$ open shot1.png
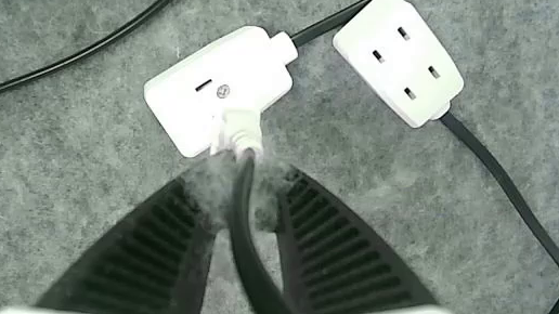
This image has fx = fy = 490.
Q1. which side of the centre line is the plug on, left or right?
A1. Right

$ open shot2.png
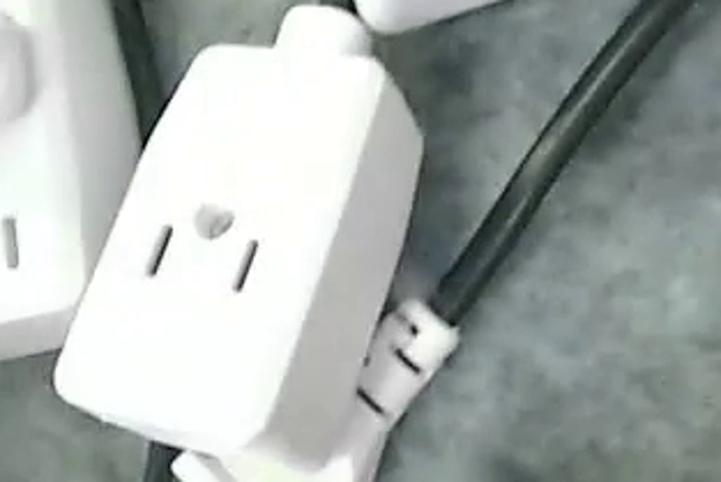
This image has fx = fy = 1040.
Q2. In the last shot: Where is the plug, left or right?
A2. Left

